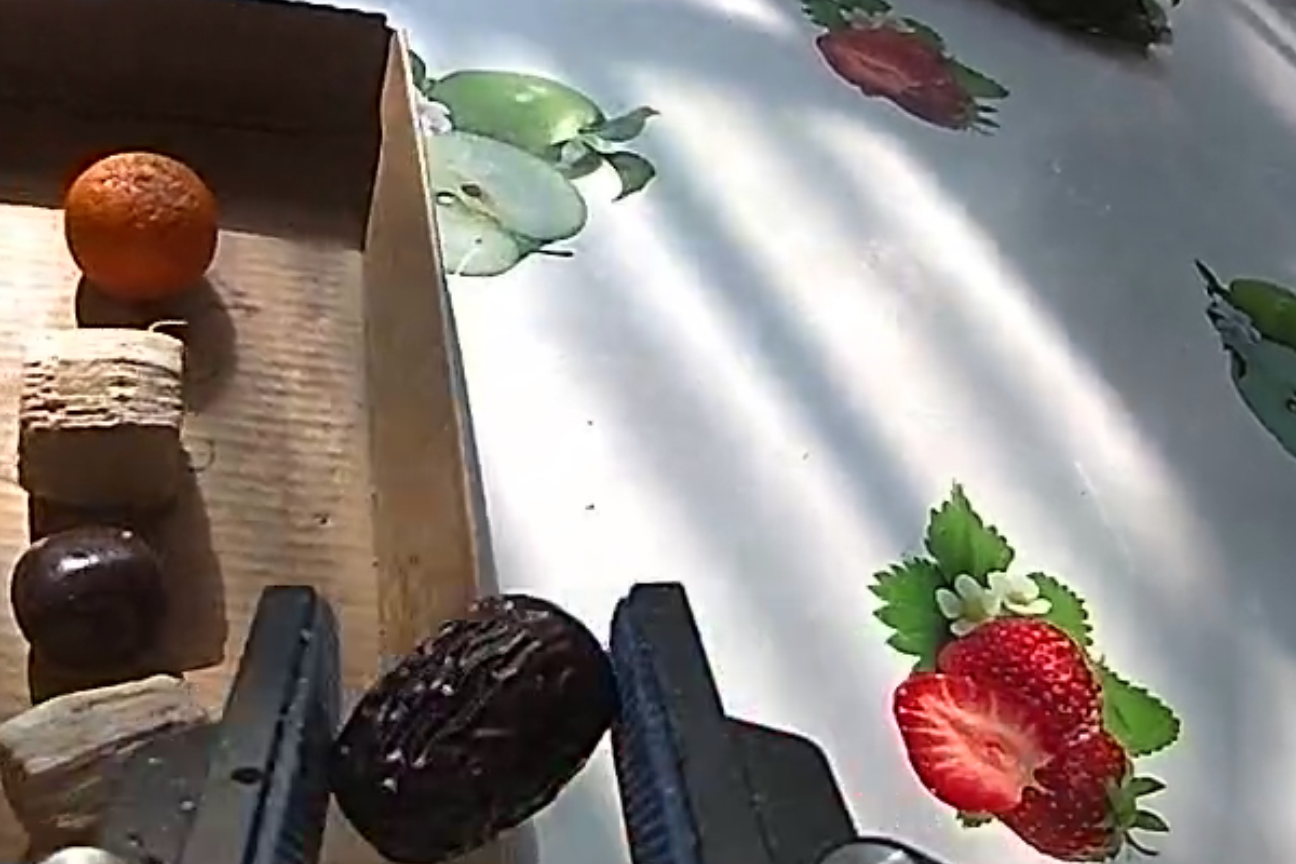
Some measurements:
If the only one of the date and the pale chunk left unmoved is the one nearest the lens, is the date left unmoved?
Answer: Yes
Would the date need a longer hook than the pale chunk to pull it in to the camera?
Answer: No
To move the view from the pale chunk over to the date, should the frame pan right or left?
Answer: Right
